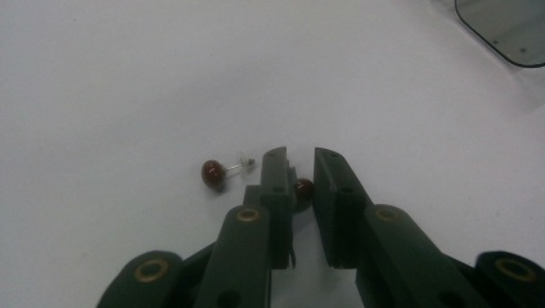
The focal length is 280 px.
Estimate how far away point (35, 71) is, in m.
0.139
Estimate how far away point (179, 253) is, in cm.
10.3
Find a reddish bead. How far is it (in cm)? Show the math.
Pixel: (212, 172)
Edge pixels: (213, 161), (213, 188)
Apparent size = 188 - 161 = 27 px
Physical size ~ 1.1 cm
Depth = focal length * physical size / apparent size = 280 * 1.1 / 27 = 11.4 cm
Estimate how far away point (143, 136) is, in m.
0.124
